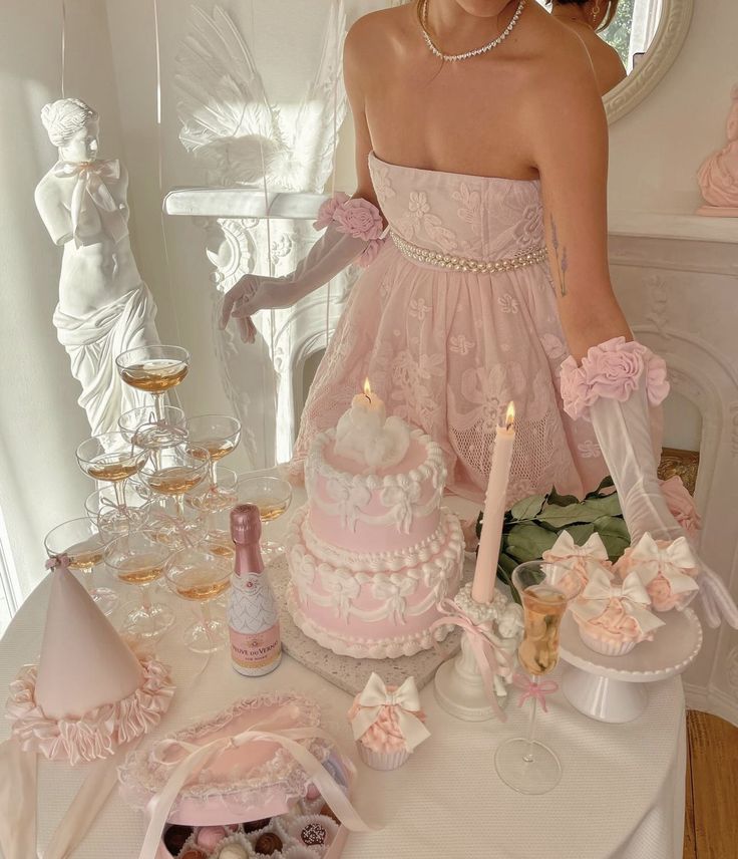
Operator: Say which is physically larger, the tiered cake near x=374, y=544 or the champagne bottle near x=252, y=600. Return JSON.
Robot: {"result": "tiered cake"}
Operator: For a two-finger grasp, how wide is the pink party hat near x=85, y=682? (in metres) Return JSON.
Robot: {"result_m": 0.157}
Operator: From the camera, how far is the pink party hat near x=85, y=682? (in metres) Return JSON.
Robot: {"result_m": 1.150}
Operator: Do you know how wide the tiered cake near x=374, y=544 is? (in metres) Return JSON.
Robot: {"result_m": 0.183}
